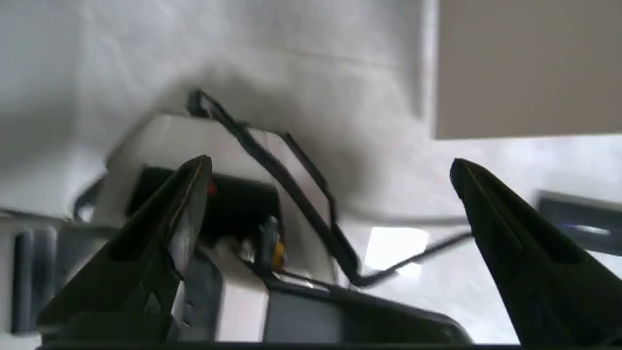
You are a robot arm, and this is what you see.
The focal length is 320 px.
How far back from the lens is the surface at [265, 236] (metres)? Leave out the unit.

0.539

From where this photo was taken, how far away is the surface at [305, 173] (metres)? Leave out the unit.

0.544

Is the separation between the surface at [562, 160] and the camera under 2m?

yep

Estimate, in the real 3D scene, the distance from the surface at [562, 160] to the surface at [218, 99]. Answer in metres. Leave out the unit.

0.832

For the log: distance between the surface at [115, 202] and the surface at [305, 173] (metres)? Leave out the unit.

0.366

